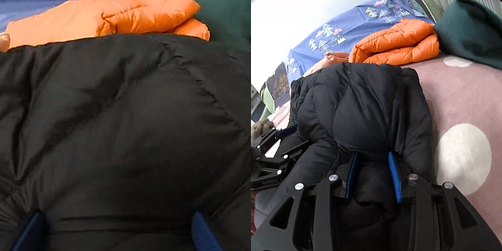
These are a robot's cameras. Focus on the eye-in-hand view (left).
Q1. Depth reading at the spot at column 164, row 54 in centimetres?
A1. 13.8 cm.

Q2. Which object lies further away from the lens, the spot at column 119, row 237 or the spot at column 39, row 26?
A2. The spot at column 39, row 26.

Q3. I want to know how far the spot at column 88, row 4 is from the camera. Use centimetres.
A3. 27.3 cm.

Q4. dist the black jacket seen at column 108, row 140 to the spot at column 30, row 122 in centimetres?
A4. 4.3 cm.

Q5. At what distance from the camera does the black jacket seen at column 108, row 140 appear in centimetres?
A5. 11.4 cm.

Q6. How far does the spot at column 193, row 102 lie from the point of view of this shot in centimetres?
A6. 12.2 cm.

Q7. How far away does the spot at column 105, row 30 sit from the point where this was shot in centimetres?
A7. 23.6 cm.

